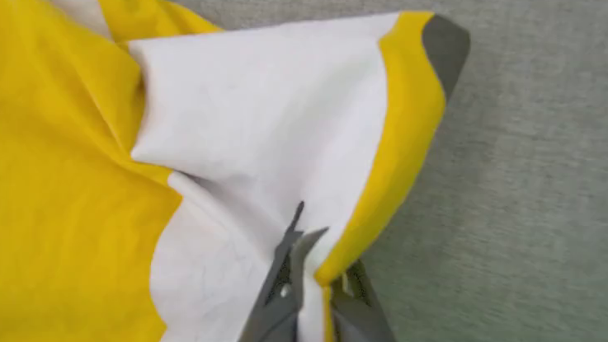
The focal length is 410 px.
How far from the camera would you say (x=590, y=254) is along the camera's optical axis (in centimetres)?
10.4

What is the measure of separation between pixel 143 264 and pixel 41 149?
0.058 m

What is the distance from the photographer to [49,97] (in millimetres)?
141

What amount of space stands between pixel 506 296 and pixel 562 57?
0.230ft

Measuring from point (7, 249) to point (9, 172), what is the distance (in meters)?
0.027

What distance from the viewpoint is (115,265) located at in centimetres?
12.7

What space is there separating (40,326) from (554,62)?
0.183m

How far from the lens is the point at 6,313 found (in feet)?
0.452

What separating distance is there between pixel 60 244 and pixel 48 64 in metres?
0.059

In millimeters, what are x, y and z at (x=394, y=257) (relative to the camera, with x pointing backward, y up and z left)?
(-119, -26, -27)

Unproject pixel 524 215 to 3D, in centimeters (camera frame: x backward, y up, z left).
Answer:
(-11.0, -1.2, -6.1)

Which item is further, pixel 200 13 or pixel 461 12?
pixel 200 13

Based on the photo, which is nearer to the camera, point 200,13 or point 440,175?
point 440,175

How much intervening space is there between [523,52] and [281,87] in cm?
7.2

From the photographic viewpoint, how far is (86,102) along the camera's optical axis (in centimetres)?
13.5

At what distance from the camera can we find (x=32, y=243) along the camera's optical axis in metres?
0.136

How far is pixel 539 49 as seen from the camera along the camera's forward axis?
117 millimetres

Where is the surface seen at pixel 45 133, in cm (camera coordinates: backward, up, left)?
(-14.4, 1.3, 9.0)

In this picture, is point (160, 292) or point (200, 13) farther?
point (200, 13)

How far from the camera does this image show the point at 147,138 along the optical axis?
12.8 cm

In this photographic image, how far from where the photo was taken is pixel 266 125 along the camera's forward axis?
11.1 centimetres
